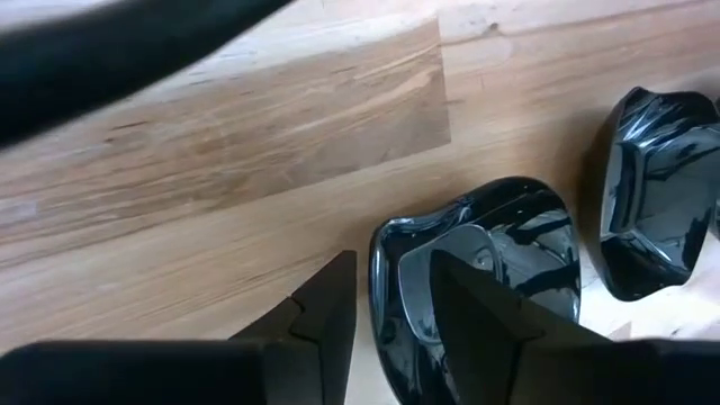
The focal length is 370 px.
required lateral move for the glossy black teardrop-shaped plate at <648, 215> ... Right
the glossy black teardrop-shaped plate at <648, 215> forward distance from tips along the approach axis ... 0.046 m
